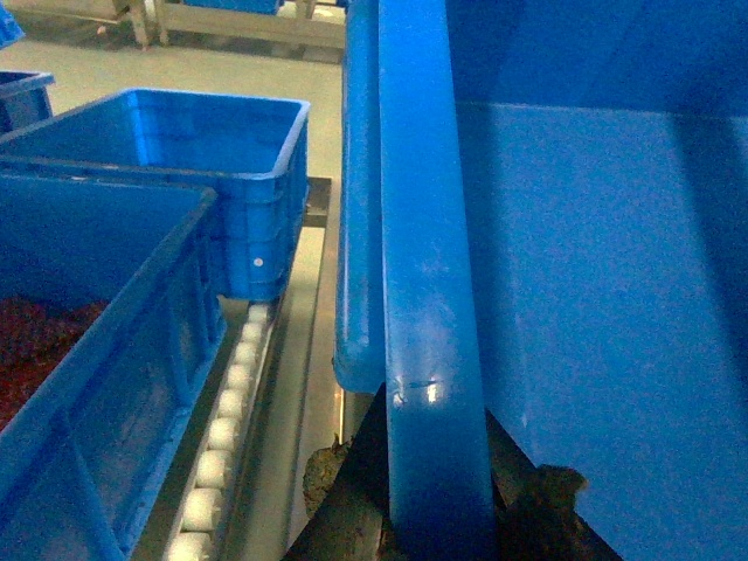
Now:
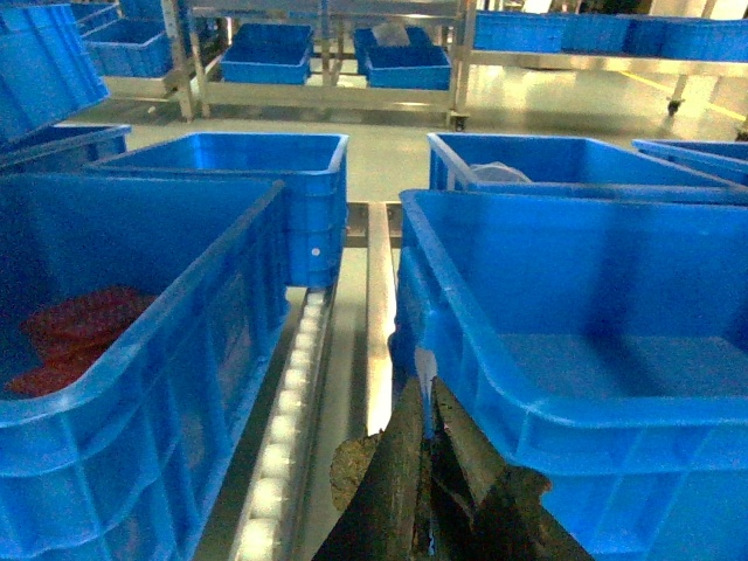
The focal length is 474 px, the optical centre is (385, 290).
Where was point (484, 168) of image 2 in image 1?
hidden
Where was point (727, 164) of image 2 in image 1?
hidden
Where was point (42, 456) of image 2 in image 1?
out of view
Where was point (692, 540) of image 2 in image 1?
out of view
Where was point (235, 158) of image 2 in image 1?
[180, 121]
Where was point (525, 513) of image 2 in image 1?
on the gripper
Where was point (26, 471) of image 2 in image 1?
out of view
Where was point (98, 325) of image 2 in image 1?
out of view
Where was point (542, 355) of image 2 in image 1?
hidden
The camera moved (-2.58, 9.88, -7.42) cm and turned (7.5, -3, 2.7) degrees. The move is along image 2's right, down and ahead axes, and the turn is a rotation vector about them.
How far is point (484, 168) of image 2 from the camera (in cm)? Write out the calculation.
In image 1: hidden, so can't triangulate
Depth by eye ≈ 77.4 cm
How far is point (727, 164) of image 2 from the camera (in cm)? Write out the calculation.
In image 1: hidden, so can't triangulate
Depth by eye ≈ 75.1 cm
